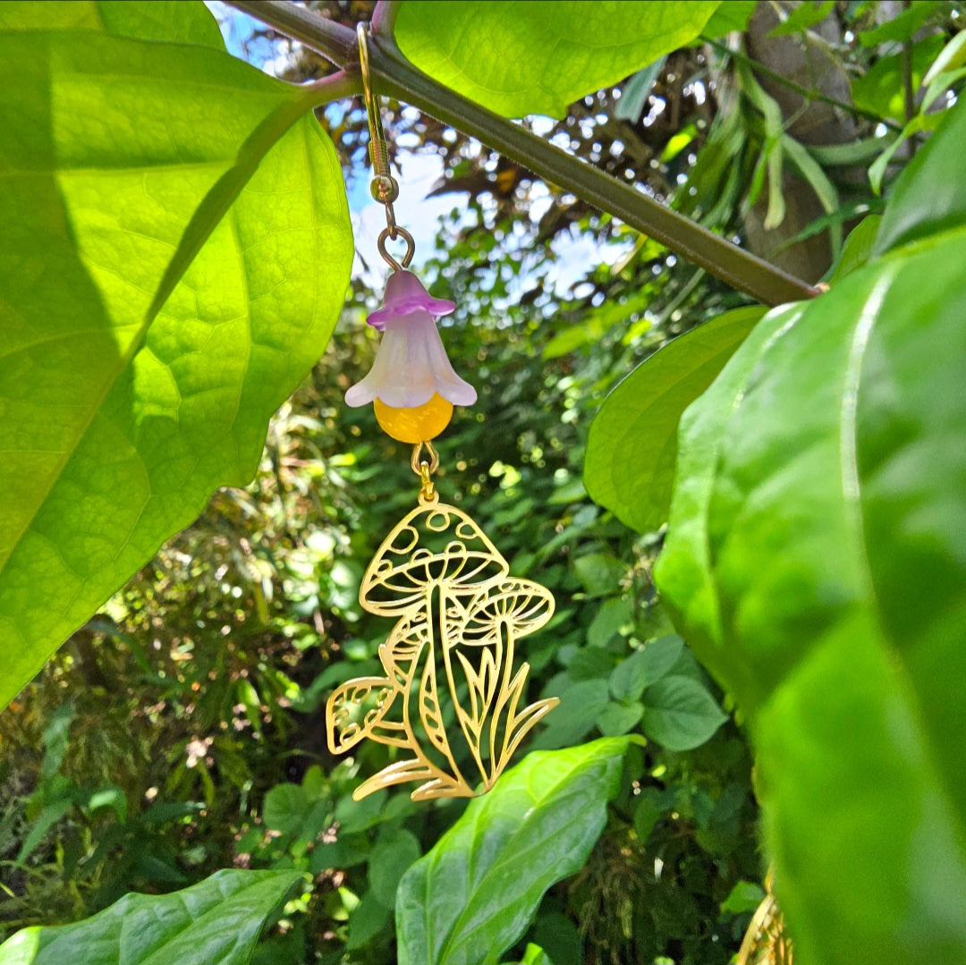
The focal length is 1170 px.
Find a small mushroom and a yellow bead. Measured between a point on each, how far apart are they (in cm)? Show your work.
Small mushroom: at (495, 670), depth ~ 12.1 cm
Yellow bead: at (414, 419), depth ~ 10.7 cm
Difference in the image plane ~ 2.6 cm
Depth difference = 12.1 - 10.7 = 1.4 cm
Total distance = sqrt(difference in the image plane**2 + depth difference**2) = sqrt(2.6**2 + 1.4**2) = 3.0 cm
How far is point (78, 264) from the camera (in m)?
0.08
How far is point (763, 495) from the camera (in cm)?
5.6
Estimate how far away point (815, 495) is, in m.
0.06
